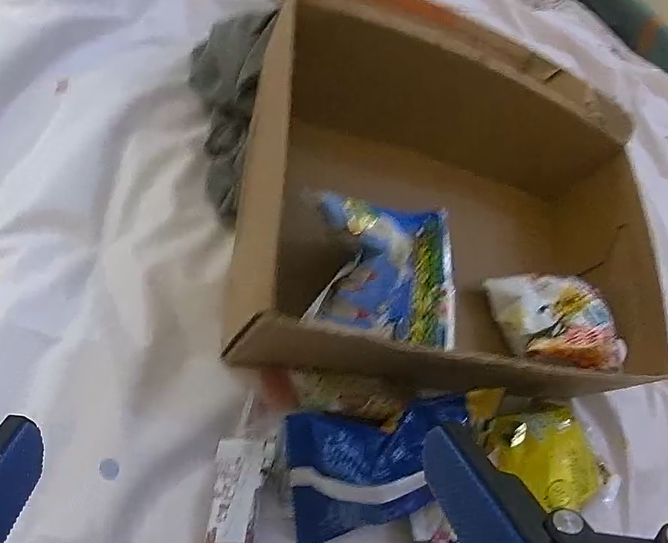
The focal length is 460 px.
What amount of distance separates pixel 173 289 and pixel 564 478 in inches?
9.55

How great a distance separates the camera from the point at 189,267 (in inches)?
10.21

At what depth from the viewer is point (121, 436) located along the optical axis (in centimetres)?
19.2

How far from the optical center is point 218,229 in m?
0.282

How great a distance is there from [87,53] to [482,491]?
401mm

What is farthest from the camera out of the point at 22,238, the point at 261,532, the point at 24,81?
the point at 24,81

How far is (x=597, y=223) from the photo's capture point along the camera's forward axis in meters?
0.337

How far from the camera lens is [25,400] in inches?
7.13

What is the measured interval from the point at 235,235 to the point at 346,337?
0.466 feet

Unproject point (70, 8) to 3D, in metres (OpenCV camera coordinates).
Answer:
(-0.210, -0.232, 0.302)

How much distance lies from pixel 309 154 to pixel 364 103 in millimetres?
53

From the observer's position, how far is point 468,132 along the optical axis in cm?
32.2

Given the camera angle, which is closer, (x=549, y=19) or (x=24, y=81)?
(x=24, y=81)

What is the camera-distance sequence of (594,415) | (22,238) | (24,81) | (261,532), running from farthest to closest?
(594,415) → (24,81) → (22,238) → (261,532)

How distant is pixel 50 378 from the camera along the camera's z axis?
0.192 metres

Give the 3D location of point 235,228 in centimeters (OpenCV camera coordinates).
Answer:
(-5.7, -2.6, 26.7)

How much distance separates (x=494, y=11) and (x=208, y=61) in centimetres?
65.9

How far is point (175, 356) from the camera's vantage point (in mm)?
226

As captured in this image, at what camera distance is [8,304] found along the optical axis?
0.659 ft

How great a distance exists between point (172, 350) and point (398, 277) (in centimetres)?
12.3

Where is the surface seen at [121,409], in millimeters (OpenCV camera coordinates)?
(-100, 67, 199)

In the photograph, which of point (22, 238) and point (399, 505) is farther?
point (22, 238)
